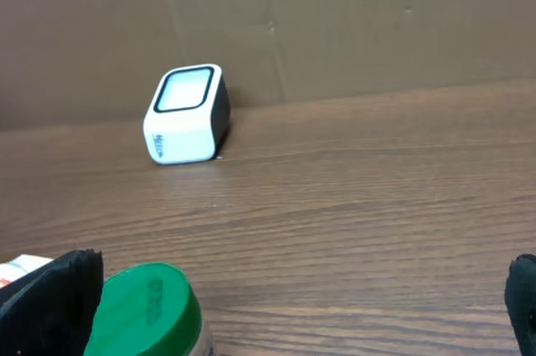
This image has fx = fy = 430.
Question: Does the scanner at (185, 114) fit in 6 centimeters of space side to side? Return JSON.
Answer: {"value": false}

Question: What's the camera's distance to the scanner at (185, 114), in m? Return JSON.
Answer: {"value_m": 0.52}

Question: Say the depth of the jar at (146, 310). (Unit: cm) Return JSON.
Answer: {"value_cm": 22}

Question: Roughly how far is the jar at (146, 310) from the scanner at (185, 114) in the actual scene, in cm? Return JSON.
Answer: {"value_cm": 32}

